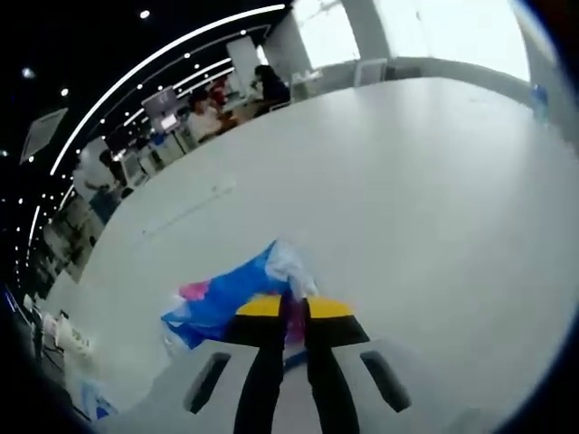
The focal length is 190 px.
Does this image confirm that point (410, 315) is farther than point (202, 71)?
No

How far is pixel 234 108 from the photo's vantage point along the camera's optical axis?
2.151m

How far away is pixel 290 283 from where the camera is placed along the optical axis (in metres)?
0.119

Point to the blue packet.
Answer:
[231,294]

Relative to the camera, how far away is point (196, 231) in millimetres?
263

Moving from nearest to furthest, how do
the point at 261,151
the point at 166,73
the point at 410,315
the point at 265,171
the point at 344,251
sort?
the point at 410,315 → the point at 344,251 → the point at 265,171 → the point at 261,151 → the point at 166,73

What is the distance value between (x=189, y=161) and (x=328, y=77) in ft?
6.338

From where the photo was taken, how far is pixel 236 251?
20.3 cm

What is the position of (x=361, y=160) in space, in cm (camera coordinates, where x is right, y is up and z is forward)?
(9.9, 7.7, 26.1)

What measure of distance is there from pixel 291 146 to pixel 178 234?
273 millimetres

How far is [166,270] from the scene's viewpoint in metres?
0.217

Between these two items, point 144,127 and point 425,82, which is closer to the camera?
point 425,82

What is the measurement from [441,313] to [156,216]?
51.9cm

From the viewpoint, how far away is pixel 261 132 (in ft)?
1.847

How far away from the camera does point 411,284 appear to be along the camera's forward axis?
0.117 meters

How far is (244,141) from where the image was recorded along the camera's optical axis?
545 mm

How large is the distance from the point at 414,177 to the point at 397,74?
250.5 centimetres

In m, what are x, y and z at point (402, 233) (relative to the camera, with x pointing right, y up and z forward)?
(0.097, -0.018, 0.152)
